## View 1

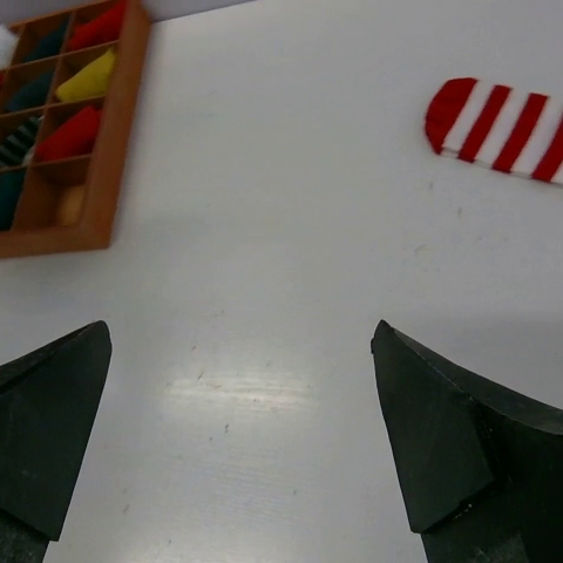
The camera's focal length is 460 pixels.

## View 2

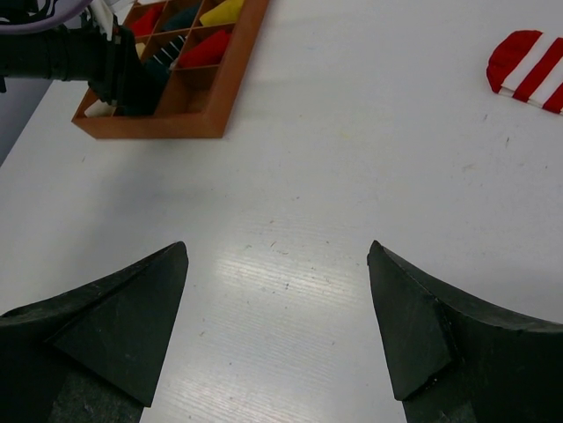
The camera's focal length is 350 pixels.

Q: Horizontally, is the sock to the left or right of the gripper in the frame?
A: right
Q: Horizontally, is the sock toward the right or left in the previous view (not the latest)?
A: right
